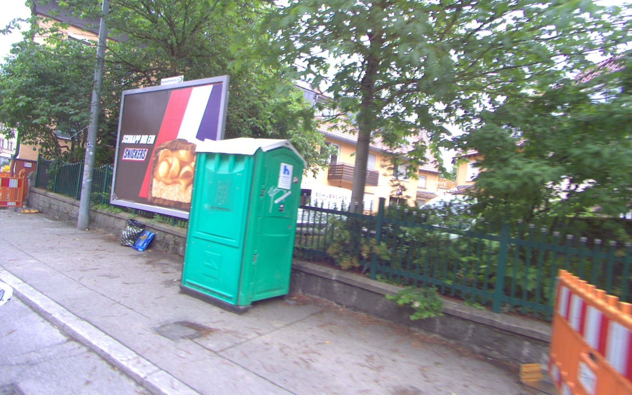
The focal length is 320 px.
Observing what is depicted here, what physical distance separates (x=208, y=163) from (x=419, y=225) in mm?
3204

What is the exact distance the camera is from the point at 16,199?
12.1 metres

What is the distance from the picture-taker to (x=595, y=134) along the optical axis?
351cm

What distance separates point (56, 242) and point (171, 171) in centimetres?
271

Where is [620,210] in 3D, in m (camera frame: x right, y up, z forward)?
(2.76, -0.04, 2.96)

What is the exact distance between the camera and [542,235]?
163 inches

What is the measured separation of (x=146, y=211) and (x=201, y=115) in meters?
2.55

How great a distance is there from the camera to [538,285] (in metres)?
3.77

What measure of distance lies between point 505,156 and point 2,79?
42.2ft

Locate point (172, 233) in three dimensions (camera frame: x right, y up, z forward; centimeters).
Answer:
(-300, -55, 676)

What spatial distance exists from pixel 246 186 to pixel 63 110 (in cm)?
658

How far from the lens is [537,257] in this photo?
14.8 ft

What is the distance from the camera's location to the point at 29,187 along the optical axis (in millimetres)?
11061

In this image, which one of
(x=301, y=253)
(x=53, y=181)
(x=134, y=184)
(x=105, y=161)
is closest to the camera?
(x=301, y=253)

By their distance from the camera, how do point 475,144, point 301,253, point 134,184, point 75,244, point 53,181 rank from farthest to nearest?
point 53,181 → point 134,184 → point 75,244 → point 301,253 → point 475,144

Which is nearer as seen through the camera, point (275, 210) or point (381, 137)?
point (275, 210)

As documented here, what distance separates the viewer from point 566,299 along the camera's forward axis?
9.80 ft

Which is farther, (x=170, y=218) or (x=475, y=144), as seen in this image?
(x=170, y=218)

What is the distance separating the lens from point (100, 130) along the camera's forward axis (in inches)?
368

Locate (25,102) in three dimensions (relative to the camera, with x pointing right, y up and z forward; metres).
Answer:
(-6.71, 2.30, 7.48)

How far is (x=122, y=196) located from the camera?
7935 mm

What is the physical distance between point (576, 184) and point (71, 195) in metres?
11.9

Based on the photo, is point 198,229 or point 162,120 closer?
point 198,229
